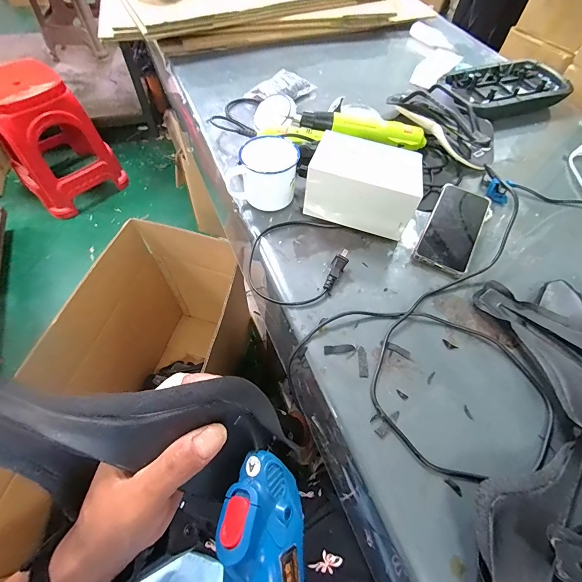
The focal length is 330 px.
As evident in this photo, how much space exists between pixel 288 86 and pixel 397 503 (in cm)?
73.7

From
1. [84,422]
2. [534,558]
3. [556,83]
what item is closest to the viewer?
[84,422]

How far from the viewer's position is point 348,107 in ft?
2.185

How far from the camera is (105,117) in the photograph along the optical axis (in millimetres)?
1821

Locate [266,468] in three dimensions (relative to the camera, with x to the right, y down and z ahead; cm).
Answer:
(-1.4, 10.0, 18.6)

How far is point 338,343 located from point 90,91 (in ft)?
7.445

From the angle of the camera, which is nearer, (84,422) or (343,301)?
(84,422)

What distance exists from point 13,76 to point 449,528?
185.7 cm

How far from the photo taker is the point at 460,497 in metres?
0.332

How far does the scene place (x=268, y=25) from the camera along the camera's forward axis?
79.1 centimetres

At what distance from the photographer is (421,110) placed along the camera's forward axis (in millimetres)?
634

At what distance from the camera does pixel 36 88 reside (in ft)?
4.122

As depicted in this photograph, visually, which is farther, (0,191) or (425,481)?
(0,191)

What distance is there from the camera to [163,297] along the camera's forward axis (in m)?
1.061

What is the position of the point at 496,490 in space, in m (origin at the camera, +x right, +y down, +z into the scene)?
(0.195, 0.189, 0.311)

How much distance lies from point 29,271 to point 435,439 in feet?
5.422

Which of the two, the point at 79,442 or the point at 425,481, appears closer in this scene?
the point at 79,442

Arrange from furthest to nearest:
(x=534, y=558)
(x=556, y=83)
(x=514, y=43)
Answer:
(x=514, y=43), (x=556, y=83), (x=534, y=558)

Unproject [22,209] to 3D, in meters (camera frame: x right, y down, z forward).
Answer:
(-1.308, -0.397, 1.599)

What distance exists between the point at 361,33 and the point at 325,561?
3.738ft

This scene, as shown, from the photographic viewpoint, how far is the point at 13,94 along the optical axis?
1247 millimetres

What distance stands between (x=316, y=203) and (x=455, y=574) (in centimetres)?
45.4

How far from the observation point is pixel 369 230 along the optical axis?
512 mm
